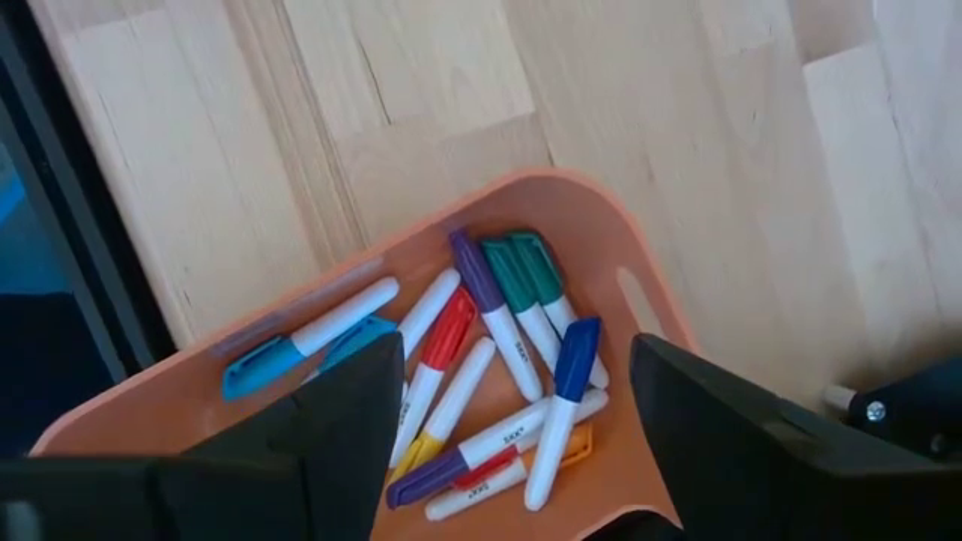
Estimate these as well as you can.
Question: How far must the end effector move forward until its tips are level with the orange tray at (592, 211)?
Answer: 71 mm.

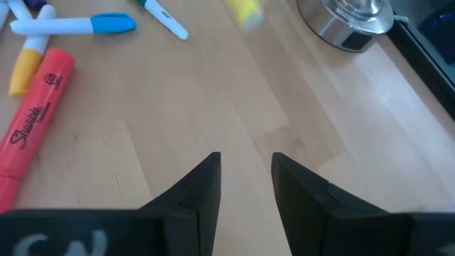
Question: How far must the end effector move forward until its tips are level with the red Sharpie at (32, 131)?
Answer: 38 mm.

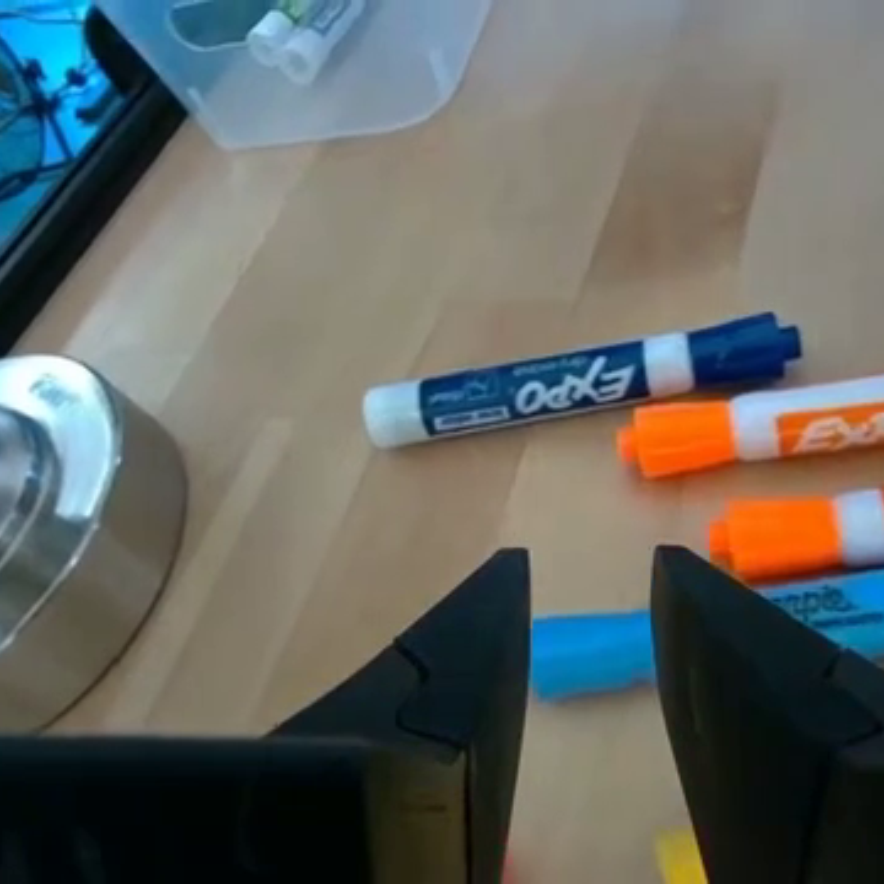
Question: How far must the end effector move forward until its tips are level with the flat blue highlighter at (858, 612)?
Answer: 44 mm.

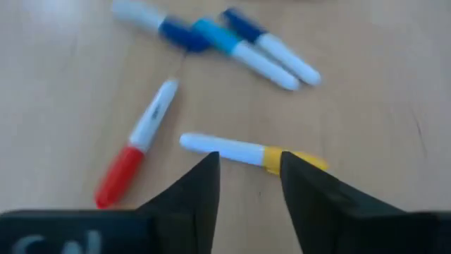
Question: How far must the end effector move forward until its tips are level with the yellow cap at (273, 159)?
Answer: 23 mm.

